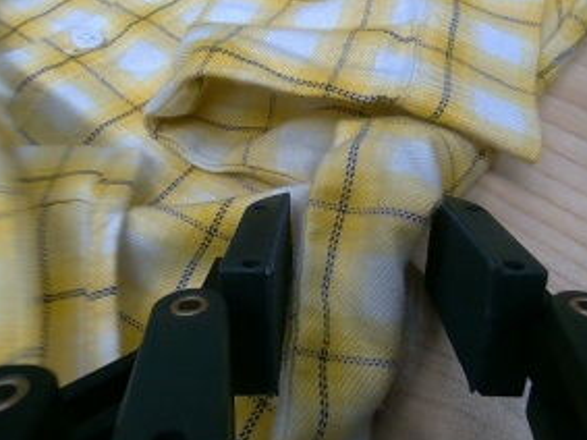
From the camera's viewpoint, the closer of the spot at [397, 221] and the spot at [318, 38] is the spot at [397, 221].
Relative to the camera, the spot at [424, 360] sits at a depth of 0.10m.
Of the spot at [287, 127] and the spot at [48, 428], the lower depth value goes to the spot at [48, 428].
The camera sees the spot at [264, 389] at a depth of 0.08m.
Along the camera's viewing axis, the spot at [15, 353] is 0.09m out.
